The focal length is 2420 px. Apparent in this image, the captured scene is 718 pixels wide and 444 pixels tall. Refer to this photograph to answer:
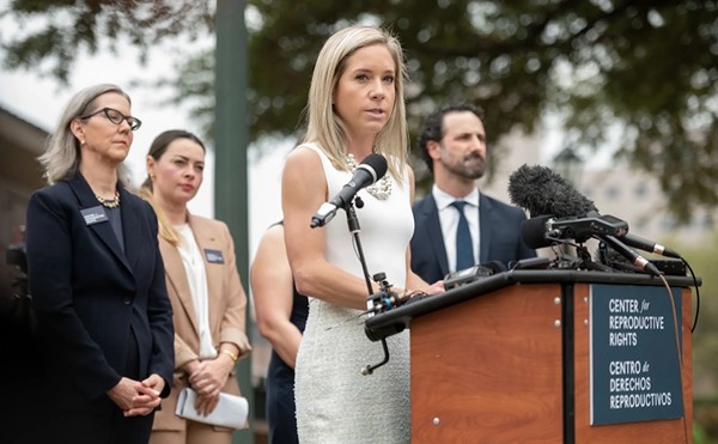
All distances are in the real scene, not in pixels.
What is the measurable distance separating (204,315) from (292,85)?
16.0 meters

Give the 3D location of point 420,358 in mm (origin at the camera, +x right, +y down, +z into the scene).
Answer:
(179, 395, 7004)

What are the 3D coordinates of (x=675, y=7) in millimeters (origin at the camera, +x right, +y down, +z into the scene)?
(3535, -2392, 27000)

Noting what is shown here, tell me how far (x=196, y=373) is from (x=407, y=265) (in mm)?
2902

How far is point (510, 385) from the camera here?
6590 mm

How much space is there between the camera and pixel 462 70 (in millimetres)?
28203

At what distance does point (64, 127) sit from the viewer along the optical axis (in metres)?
9.91

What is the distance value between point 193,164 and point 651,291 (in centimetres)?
561

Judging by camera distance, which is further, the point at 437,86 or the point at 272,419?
the point at 437,86

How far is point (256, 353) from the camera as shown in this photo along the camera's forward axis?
40.4 metres

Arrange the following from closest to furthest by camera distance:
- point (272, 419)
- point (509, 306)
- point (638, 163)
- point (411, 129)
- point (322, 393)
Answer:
point (509, 306) < point (322, 393) < point (272, 419) < point (411, 129) < point (638, 163)

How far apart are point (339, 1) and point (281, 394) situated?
15.7 meters

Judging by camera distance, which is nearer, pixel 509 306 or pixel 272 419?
pixel 509 306

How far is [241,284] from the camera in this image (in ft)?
42.3

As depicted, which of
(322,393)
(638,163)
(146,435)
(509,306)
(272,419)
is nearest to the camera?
(509,306)

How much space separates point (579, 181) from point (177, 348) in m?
21.4

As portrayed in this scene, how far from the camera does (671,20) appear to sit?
27.0m

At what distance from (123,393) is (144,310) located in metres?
0.58

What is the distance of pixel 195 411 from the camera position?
11.3 meters

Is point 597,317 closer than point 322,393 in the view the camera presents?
Yes

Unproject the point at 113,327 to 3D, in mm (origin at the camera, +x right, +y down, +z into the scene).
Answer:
(-952, 408, 9359)

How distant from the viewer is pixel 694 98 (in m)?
28.7

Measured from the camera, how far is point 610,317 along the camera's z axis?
22.1 feet
